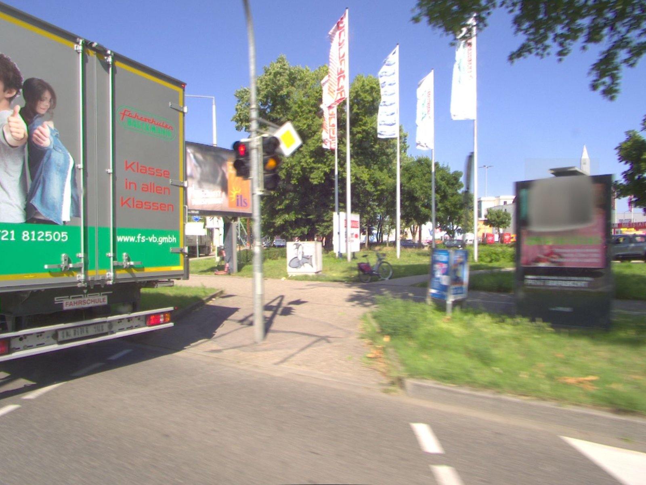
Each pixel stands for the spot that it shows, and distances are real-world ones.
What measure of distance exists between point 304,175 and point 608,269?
138 ft

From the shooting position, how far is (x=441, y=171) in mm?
38027

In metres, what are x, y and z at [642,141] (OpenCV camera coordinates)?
(12.97, -3.92, 16.13)

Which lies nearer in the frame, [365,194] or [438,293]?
[438,293]

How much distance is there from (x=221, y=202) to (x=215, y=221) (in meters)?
9.30

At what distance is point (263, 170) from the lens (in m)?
5.99

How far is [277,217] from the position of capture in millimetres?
45834

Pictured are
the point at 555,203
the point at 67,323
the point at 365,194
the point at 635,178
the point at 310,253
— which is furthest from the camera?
the point at 365,194

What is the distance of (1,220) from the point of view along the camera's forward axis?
3748 millimetres

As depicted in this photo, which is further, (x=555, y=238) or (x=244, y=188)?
(x=244, y=188)

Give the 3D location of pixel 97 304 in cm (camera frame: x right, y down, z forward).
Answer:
(-253, 66, 443)

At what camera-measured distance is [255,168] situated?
6.21 meters

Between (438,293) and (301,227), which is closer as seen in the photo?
(438,293)

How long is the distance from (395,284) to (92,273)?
968cm

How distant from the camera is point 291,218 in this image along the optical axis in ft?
151

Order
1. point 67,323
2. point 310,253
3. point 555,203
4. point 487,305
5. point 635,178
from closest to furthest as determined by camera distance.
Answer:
1. point 67,323
2. point 555,203
3. point 487,305
4. point 310,253
5. point 635,178

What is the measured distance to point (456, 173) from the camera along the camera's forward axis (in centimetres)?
3572

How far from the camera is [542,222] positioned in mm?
6629

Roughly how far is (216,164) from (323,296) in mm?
9355

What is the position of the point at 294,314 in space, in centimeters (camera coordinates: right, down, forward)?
(-60, 145, 828)

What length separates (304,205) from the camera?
48712 millimetres

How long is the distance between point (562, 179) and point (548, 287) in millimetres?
1704

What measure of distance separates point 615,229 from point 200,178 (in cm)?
621
